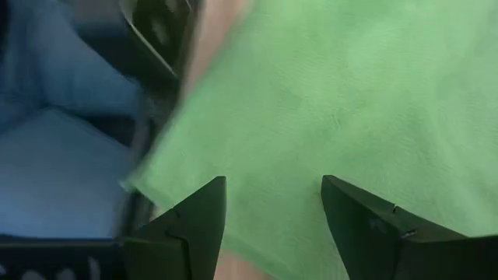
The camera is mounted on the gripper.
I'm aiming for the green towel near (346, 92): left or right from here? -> right
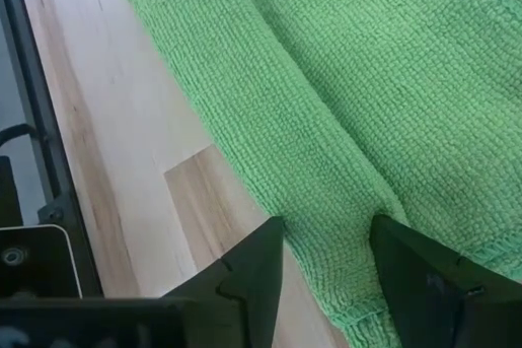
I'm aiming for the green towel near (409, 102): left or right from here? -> right
